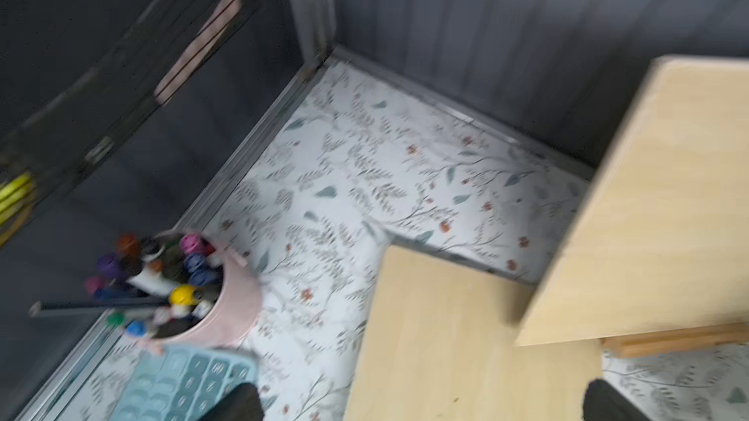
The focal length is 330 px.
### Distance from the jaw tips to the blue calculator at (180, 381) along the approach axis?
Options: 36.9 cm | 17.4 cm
17.4 cm

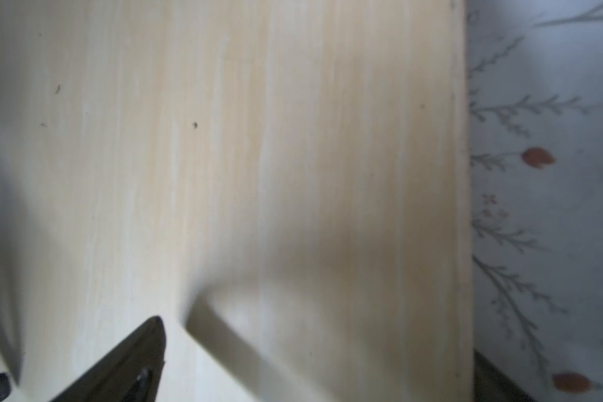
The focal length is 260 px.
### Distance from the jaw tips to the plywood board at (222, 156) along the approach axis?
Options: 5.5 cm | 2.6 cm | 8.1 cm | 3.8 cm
2.6 cm

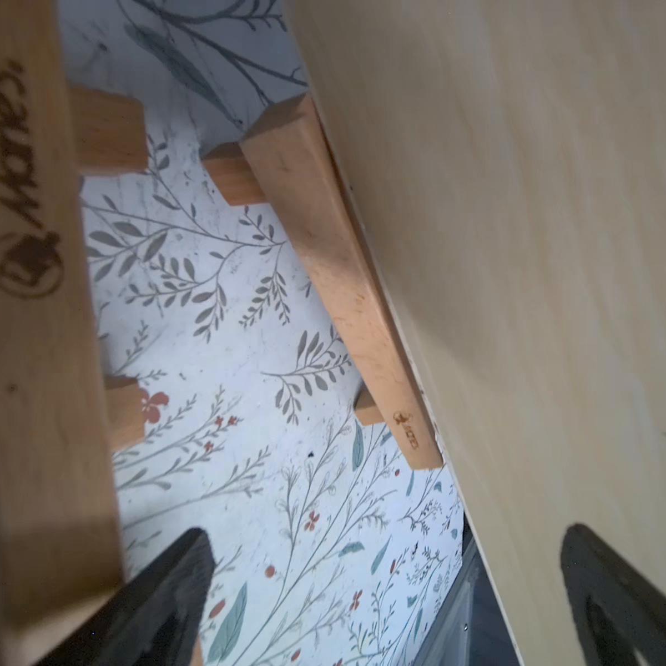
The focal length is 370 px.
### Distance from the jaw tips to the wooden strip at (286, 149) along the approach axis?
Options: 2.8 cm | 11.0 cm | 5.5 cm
5.5 cm

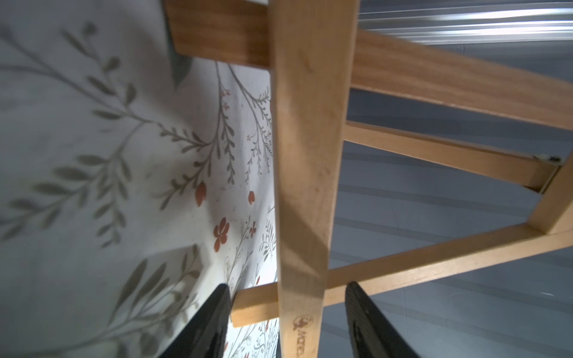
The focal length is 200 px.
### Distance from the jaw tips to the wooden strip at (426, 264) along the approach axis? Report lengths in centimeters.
2.6 cm.

